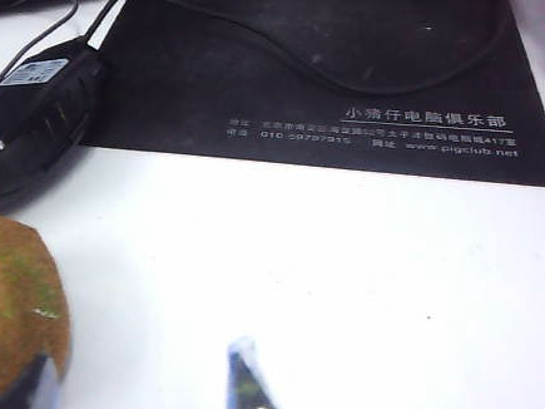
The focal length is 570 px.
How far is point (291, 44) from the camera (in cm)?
34.4
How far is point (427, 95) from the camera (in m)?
0.300
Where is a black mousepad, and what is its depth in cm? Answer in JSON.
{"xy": [337, 64], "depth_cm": 32.5}
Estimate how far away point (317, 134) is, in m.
0.286
